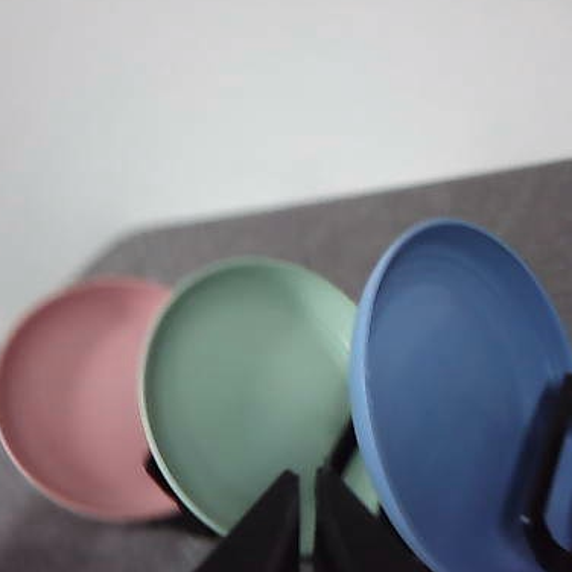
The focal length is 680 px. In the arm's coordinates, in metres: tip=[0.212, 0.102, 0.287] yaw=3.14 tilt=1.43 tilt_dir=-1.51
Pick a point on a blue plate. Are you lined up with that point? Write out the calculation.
Blue plate: pixel (467, 399)
Going straight down, the gripper lands: below the picture
Error right in the picture ≈ 0.024 m
Error up in the picture ≈ 0.219 m
Picture right, in the arm's axes = (cos(yaw), sin(yaw)) = (cos(3.14), sin(3.14)) = (-1.000, 0.002)
Picture up, in the arm's axes = (-sin(yaw), cos(yaw)) = (-0.002, -1.000)
Move = error right × picture right + error up × picture up = 0.024 × (-1.000, 0.002) + 0.219 × (-0.002, -1.000) = (-0.024, -0.219) m
Target = tip + move = (0.212, 0.102) + (-0.024, -0.219) = (0.188, -0.117) m
Distance to move = √((-0.024)² + (-0.219)²) = 0.220 m
Lined up (within 0.02 m)? 0.220 ≥ 0.02, so no
